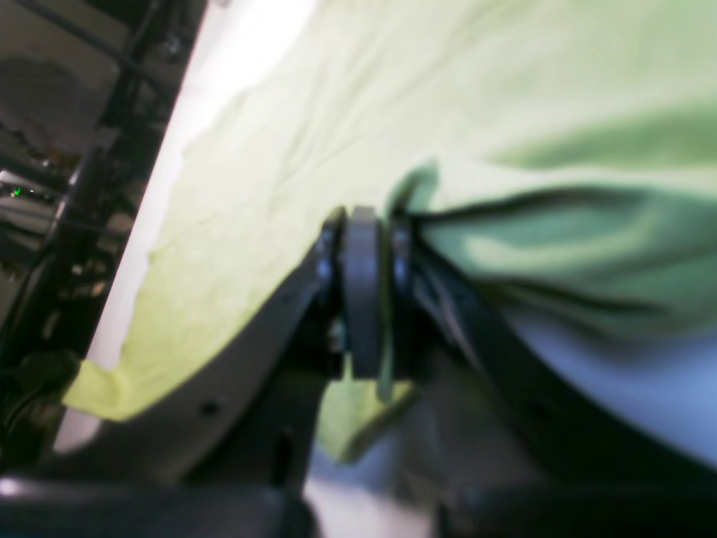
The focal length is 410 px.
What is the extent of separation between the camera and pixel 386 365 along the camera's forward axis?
0.098 m

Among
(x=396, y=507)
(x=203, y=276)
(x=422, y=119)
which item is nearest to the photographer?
(x=396, y=507)

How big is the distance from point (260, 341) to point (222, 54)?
0.684m

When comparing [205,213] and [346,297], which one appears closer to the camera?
[346,297]

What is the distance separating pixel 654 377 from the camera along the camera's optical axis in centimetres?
11.1

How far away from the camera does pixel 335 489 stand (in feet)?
0.615

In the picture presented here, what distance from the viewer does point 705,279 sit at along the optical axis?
0.100 m

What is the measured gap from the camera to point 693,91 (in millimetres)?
121

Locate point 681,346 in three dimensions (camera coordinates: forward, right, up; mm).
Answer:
(106, 87, -21)

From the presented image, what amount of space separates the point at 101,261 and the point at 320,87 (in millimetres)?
785

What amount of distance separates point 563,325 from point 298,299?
8.9 cm

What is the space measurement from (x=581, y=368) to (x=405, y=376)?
0.196 feet

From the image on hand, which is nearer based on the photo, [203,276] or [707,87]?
[707,87]

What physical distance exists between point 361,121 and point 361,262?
0.204 metres

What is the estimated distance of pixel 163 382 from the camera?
0.364 meters

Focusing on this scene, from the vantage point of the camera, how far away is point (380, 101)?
0.864ft

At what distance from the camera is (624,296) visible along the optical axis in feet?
0.358

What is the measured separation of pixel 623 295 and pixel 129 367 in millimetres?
472

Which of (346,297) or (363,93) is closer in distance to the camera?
(346,297)

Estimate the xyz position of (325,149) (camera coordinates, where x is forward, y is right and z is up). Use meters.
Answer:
(0.295, -0.023, 0.086)

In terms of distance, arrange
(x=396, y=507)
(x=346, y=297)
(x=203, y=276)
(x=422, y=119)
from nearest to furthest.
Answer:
(x=346, y=297), (x=396, y=507), (x=422, y=119), (x=203, y=276)

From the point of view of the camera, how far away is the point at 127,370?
450mm

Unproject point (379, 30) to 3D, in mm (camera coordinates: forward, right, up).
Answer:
(287, 15, 168)
